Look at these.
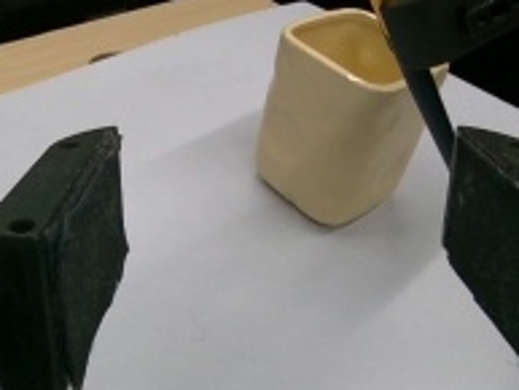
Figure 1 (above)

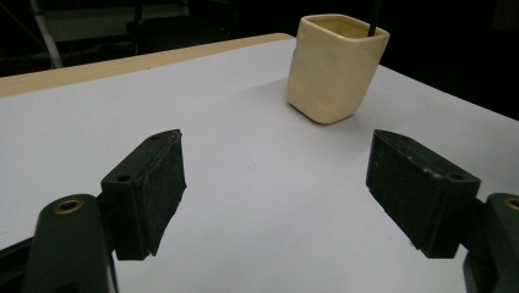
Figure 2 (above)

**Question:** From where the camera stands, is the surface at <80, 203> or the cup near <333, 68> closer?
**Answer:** The nearer one is the surface at <80, 203>.

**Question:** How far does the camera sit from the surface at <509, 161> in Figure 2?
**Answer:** Estimated at 32.8 centimeters.

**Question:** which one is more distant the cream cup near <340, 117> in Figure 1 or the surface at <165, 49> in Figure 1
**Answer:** The surface at <165, 49> in Figure 1, by depth.

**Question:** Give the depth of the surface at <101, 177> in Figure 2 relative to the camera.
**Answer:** Somewhere near 23.9 centimeters.

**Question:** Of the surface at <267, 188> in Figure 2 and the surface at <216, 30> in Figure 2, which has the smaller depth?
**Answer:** Pretty sure it's the surface at <267, 188> in Figure 2.

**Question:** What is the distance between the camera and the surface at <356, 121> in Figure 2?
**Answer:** That's 35.9 centimeters.

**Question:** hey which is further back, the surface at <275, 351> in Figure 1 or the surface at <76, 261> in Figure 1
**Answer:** That would be the surface at <275, 351> in Figure 1.

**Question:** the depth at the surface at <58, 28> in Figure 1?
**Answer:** Maybe 110.4 centimeters.

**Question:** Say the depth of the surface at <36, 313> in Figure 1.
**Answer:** About 7.4 centimeters.

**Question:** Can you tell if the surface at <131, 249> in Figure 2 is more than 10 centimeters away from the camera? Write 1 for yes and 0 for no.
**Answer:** 0

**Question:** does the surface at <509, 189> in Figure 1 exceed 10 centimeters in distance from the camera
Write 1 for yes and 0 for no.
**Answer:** 0

